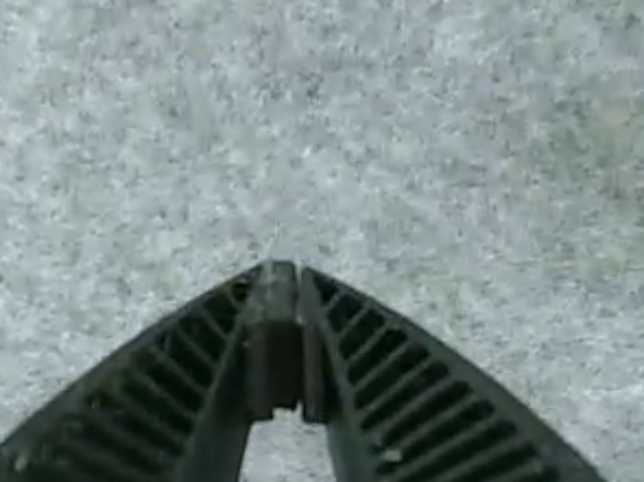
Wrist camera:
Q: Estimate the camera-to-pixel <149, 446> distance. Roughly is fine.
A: Roughly 99 mm from the viewpoint.
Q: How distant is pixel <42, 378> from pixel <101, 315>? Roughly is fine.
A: About 20 mm apart.
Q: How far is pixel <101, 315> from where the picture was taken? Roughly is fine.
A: That's 206 mm.
